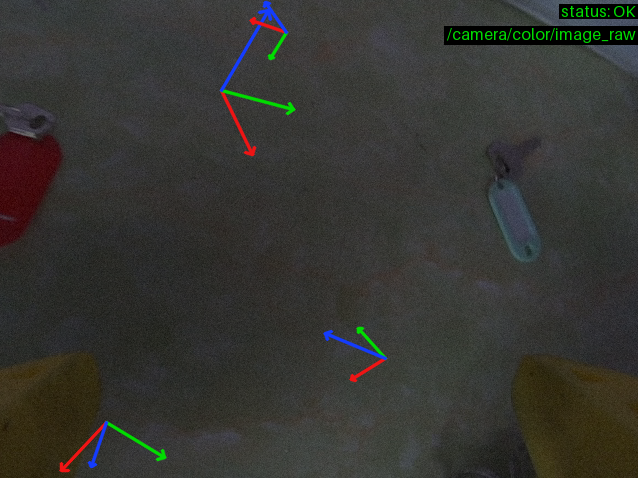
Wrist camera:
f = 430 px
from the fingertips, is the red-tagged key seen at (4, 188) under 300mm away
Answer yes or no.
yes
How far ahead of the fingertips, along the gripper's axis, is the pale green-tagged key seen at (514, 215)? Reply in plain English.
Projected onto the approach axis, the distance from the fingertips to the pale green-tagged key seen at (514, 215) comes to 145mm.
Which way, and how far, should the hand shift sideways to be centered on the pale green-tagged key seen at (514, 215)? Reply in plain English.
To be in line with the pale green-tagged key seen at (514, 215), the fingertips should slide 117mm right.
